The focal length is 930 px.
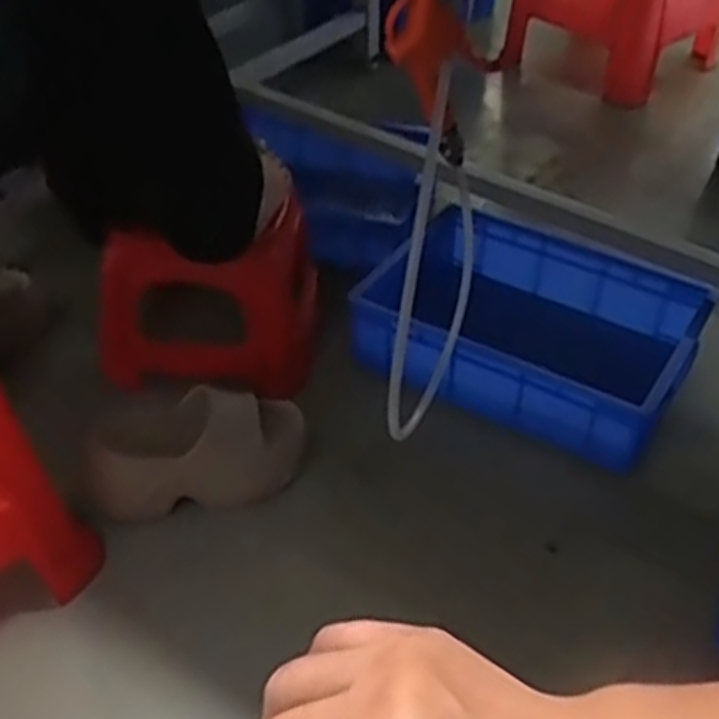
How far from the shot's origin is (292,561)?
3.319 feet

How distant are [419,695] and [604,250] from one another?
1085mm

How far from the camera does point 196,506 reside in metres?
1.04

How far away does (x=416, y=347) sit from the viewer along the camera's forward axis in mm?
1150

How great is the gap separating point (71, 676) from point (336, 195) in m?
1.06

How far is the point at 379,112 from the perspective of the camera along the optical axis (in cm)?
181.0

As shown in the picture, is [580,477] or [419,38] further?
[580,477]

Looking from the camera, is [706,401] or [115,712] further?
[706,401]

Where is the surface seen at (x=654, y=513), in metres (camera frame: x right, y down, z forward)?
(0.360, 0.188, 1.112)

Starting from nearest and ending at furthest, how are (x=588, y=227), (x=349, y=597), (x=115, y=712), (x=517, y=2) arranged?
(x=115, y=712) → (x=349, y=597) → (x=588, y=227) → (x=517, y=2)

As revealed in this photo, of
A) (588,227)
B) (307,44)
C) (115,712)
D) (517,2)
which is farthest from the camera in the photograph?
(517,2)

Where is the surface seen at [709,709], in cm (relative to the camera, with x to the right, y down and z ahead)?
(11.6, 11.6, 30.0)

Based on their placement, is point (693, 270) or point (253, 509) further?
point (693, 270)

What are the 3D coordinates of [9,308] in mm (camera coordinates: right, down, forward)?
(-450, -65, 1214)

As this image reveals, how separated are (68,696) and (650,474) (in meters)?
0.69

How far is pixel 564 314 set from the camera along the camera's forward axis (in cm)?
137.5

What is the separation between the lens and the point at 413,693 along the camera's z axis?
27.6 cm

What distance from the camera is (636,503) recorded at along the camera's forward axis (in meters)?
1.12

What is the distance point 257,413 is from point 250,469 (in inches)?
2.50

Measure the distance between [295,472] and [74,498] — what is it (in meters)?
0.24

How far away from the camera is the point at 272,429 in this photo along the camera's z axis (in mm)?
1047

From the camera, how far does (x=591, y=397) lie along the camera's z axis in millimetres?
1055

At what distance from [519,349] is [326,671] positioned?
119.7 cm
